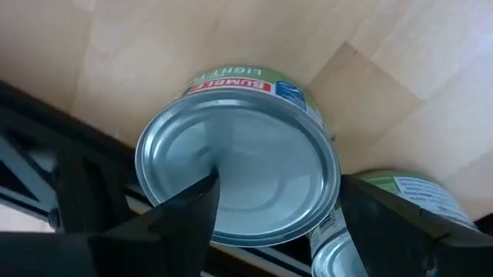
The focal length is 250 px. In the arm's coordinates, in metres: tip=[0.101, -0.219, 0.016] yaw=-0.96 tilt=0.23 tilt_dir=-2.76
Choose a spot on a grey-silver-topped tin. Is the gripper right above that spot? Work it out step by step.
Grey-silver-topped tin: pixel (239, 173)
Where the gripper would land: (271, 184)
Error right in the picture ≈ -0.014 m
Error up in the picture ≈ 0.008 m
Picture right, in the arm's axes = (cos(yaw), sin(yaw)) = (cos(-0.96), sin(-0.96)) = (0.574, -0.819)
Picture up, in the arm's axes = (-sin(yaw), cos(yaw)) = (0.819, 0.574)
Move = error right × picture right + error up × picture up = -0.014 × (0.574, -0.819) + 0.008 × (0.819, 0.574) = (-0.001, 0.016) m
Target = tip + move = (0.101, -0.219) + (-0.001, 0.016) = (0.100, -0.203) m
Length of the move = √((-0.001)² + 0.016²) = 0.016 m
Lined up (within 0.02 m)? 0.016 < 0.02, so yes
